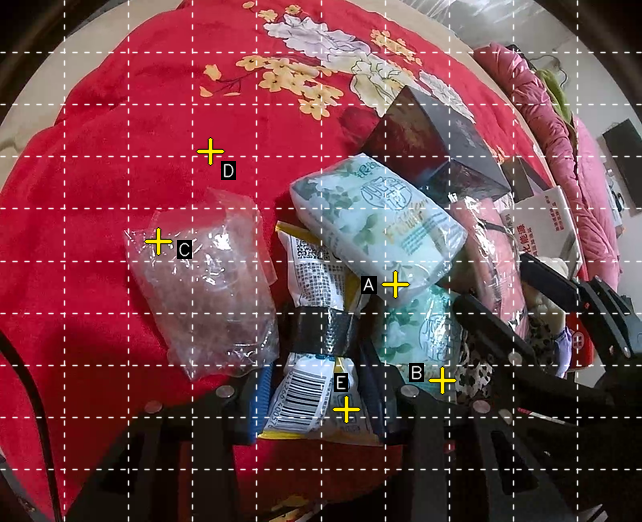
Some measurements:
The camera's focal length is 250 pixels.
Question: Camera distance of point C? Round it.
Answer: about 7 cm

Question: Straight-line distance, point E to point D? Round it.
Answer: about 14 cm

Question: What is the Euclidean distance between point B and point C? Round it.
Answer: about 13 cm

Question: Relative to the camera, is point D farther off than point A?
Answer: yes

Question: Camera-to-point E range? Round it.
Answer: about 9 cm

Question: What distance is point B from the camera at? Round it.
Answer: about 10 cm

